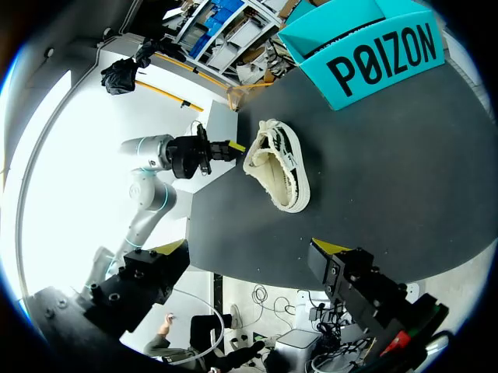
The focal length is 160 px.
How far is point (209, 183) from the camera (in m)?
0.720
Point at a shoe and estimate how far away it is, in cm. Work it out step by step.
Location: (275, 166)
Opposite edges: (247, 173), (303, 161)
Size in the image = sqrt((303 - 247)^2 + (173 - 161)^2) = 57 px
Actual size: about 12.8 cm
Depth = focal length * actual size / size in the image = 160 * 12.8 / 57 = 35.9 cm
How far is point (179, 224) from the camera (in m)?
1.349
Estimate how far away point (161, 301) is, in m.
0.063
